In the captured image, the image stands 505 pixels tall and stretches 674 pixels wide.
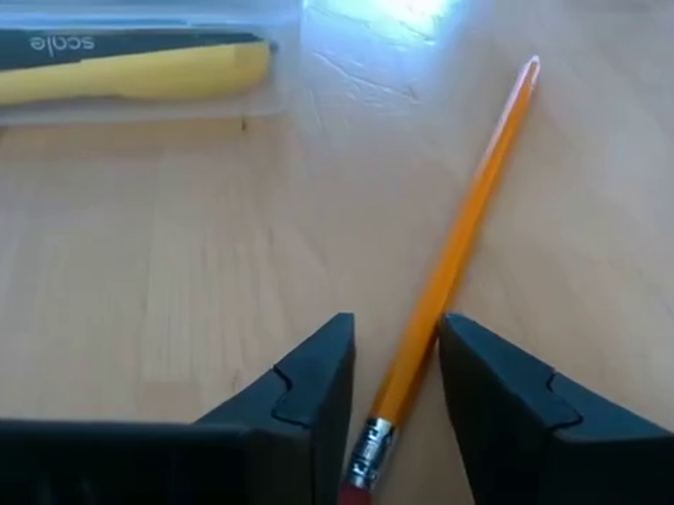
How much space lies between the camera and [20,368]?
0.317 ft

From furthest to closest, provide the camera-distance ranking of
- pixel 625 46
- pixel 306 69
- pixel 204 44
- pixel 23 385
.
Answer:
pixel 625 46 > pixel 306 69 > pixel 204 44 > pixel 23 385

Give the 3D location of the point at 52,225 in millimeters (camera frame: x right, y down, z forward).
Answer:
(-74, -7, 119)

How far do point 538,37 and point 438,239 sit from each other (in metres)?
0.125

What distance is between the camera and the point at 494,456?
0.241ft

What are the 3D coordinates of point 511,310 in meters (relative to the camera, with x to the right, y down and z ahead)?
(0.044, 0.015, 0.114)

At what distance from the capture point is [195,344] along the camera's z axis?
0.103 meters

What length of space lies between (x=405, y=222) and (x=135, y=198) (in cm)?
7.5

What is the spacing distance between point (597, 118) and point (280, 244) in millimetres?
126

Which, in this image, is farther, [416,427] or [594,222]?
[594,222]

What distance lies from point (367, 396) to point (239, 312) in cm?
3.6

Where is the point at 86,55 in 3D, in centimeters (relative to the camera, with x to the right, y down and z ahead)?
(-7.4, -5.8, 13.4)

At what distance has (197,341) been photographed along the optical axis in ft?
0.339

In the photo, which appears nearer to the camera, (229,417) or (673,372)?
(229,417)

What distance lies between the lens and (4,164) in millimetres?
129

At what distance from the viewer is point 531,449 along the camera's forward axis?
61 millimetres

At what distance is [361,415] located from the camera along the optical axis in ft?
0.320

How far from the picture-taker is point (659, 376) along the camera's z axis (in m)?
0.107

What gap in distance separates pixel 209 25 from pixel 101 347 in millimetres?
100

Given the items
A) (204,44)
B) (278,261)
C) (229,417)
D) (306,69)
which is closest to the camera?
(229,417)

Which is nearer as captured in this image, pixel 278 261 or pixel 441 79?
pixel 278 261

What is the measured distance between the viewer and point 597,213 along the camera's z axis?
0.446 feet

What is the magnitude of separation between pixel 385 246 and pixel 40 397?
86 mm
